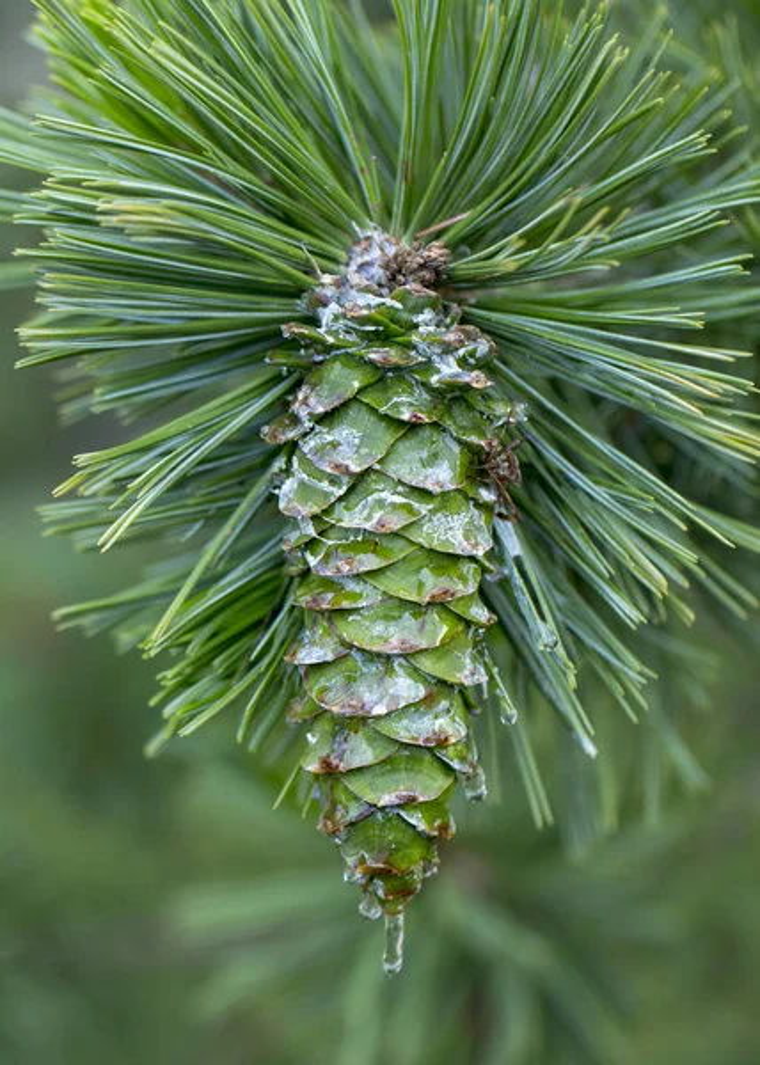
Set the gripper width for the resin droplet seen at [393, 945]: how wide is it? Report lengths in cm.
about 0.3 cm

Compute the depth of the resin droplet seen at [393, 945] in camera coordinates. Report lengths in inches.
about 11.1 in

